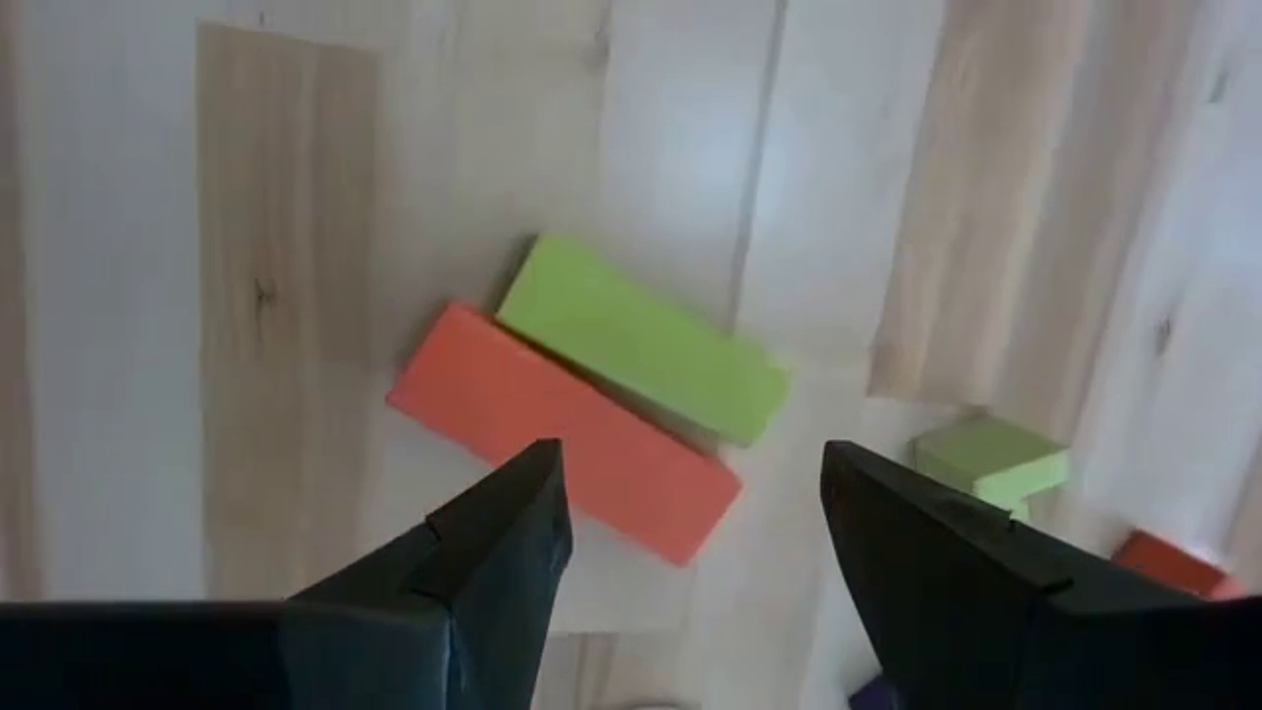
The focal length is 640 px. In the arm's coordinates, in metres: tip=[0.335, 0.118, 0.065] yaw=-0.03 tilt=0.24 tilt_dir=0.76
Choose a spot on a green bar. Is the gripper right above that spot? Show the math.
Green bar: pixel (641, 342)
Going straight down, the gripper lands at: (647, 393)
Offset right in the image ≈ -0.001 m
Offset up in the image ≈ 0.013 m
Image right, in the arm's axes = (cos(yaw), sin(yaw)) = (cos(-0.03), sin(-0.03)) = (1.000, -0.030)
Image up, in the arm's axes = (-sin(yaw), cos(yaw)) = (0.030, 1.000)
Move = offset right × image right + offset up × image up = -0.001 × (1.000, -0.030) + 0.013 × (0.030, 1.000) = (-0.001, 0.013) m
Target = tip + move = (0.335, 0.118) + (-0.001, 0.013) = (0.334, 0.131) m
Length of the move = √((-0.001)² + 0.013²) = 0.013 m
Lined up (within 0.02 m)? 0.013 < 0.02, so yes
